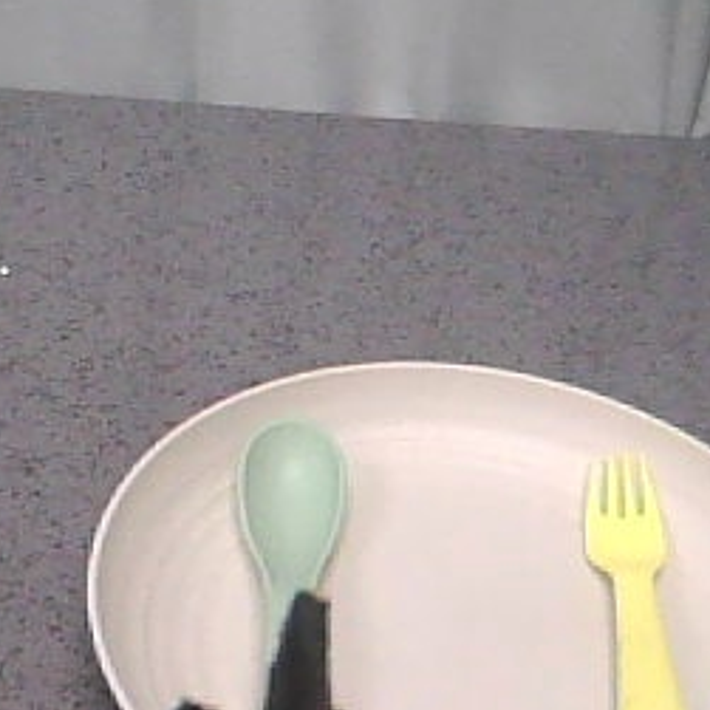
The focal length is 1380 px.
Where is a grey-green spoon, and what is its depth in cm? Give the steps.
Pixel: (292, 468)
Endpoints: (247, 538), (338, 538)
Apparent size = 338 - 247 = 91 px
Physical size ≈ 2.9 cm
Depth = focal length * physical size / apparent size = 1380 * 2.9 / 91 = 44.0 cm
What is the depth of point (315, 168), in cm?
67.0
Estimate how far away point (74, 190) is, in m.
0.638
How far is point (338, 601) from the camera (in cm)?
44.0
